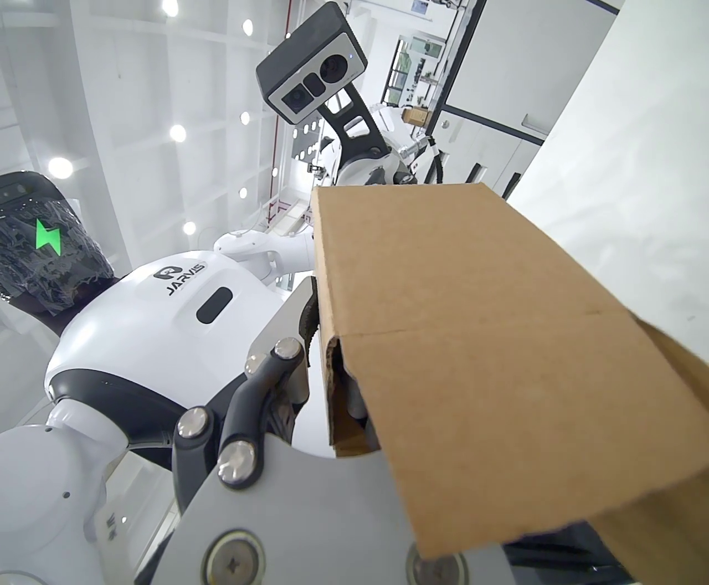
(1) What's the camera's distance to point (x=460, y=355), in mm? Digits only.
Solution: 60
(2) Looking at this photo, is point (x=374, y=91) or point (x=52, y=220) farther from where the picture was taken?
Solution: point (x=374, y=91)
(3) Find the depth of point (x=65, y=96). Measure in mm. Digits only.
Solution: 2623
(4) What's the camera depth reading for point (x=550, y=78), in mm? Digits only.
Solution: 705
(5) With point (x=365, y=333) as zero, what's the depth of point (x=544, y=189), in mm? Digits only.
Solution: 444
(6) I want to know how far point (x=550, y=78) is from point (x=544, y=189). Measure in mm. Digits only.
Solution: 492
